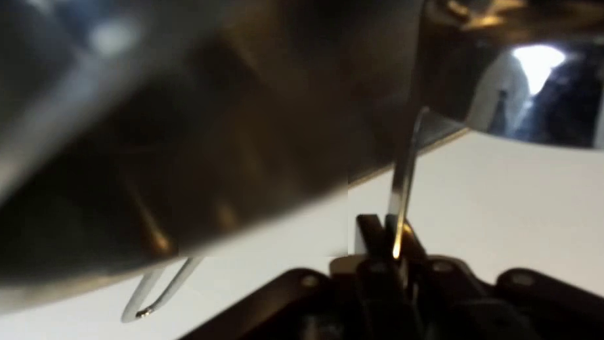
Tell me which of the shiny ladle bowl located at (563, 86) and the point at (463, 203) sits nearer to the lens.

the shiny ladle bowl located at (563, 86)

How far does the point at (562, 212) lie from the point of view of this shot? No need to be exact.

48 cm

depth from camera for the point at (123, 310)
No need to be exact.

47 cm

Estimate how far from the lens the point at (427, 212) is. No need to be exact.

48 cm

nearer the camera? the point at (581, 72) or the point at (159, 302)

the point at (581, 72)

Say the depth of the point at (585, 264). No need to be exact.

47 cm

